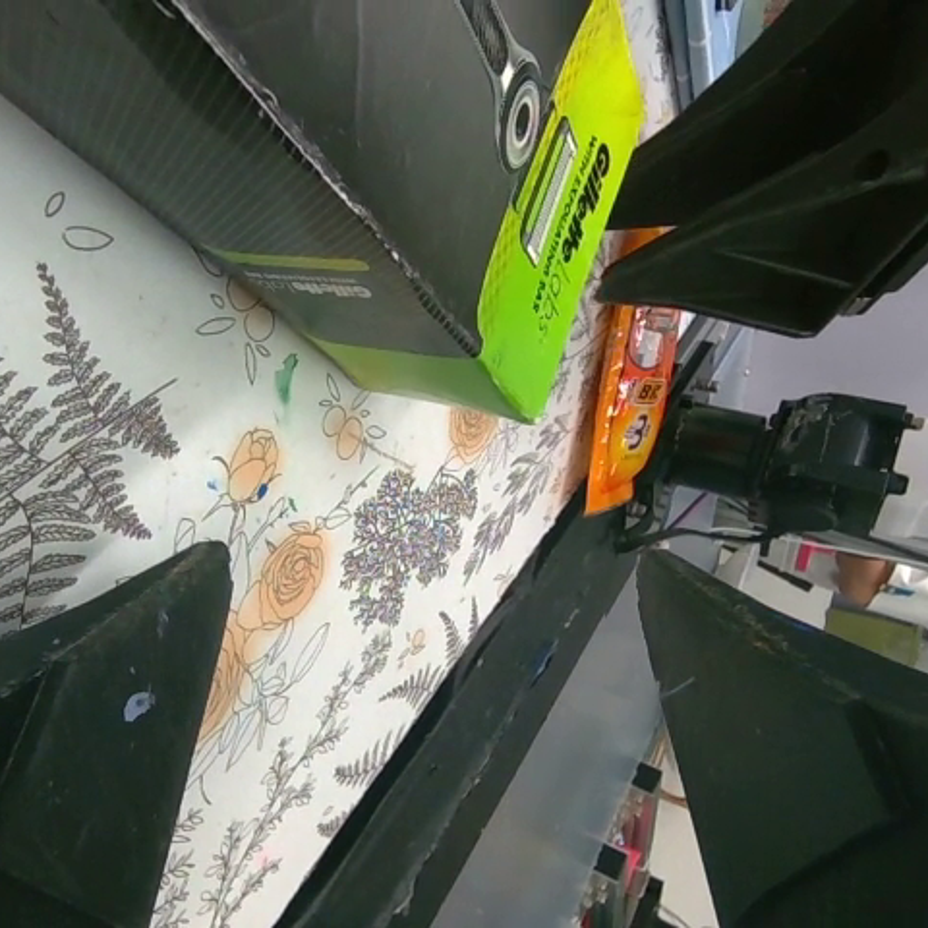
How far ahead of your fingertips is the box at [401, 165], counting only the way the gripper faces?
4 centimetres
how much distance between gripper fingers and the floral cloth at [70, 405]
7 centimetres
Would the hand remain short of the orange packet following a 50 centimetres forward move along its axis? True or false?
false
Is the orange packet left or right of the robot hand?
right
